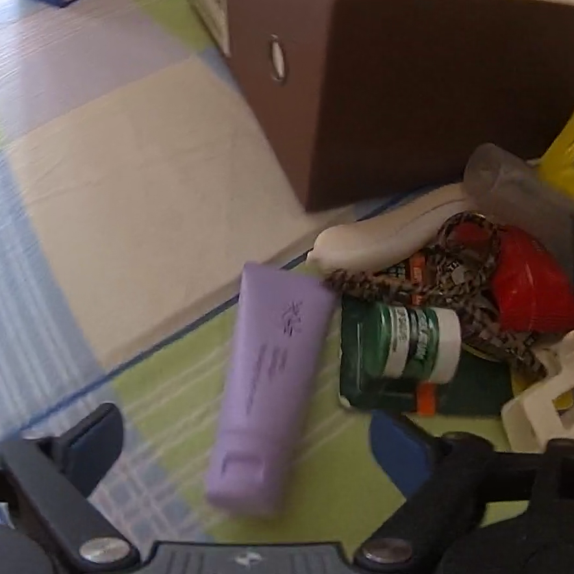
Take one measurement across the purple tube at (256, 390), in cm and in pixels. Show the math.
Physical size ≈ 3.2 cm
Edge pixels: (226, 383), (307, 402)
Size in pixels = √((307 - 226)² + (402 - 383)²) = 83 px
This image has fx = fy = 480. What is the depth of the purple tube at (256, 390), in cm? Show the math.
Depth = focal length × physical size / size in pixels = 480 × 3.2 / 83 = 18.5 cm
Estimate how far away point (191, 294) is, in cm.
22.1
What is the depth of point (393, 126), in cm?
19.9
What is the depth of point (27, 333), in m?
0.209
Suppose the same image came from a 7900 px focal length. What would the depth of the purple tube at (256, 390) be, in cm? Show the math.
Depth = focal length × physical size / size in pixels = 7900 × 3.2 / 83 = 304.6 cm
